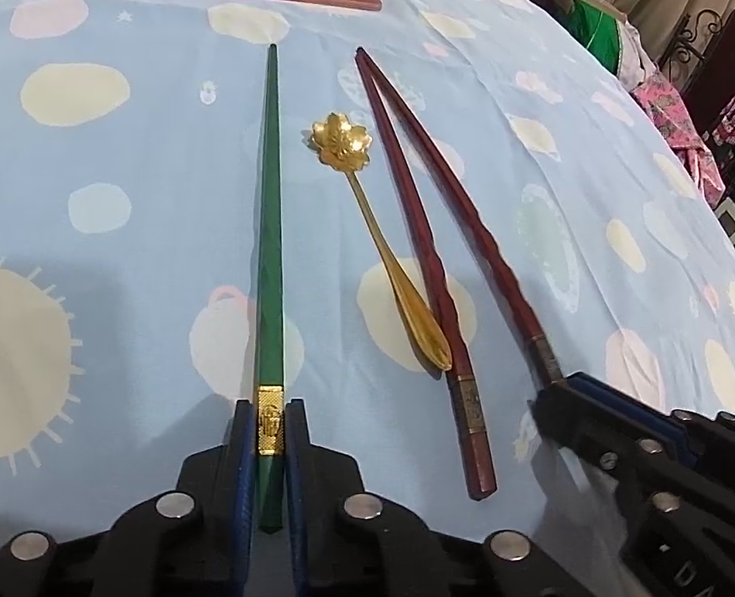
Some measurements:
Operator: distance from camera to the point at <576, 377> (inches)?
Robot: Looks like 6.2 in.
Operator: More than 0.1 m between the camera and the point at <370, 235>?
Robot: Yep
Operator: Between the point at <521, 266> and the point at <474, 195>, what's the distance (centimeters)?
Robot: Roughly 4.1 cm in a straight line.
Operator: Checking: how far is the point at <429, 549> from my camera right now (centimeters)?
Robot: Estimated at 6.7 cm.
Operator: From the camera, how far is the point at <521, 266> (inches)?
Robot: Roughly 8.0 in.
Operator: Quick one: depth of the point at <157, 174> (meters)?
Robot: Depth: 0.163 m.
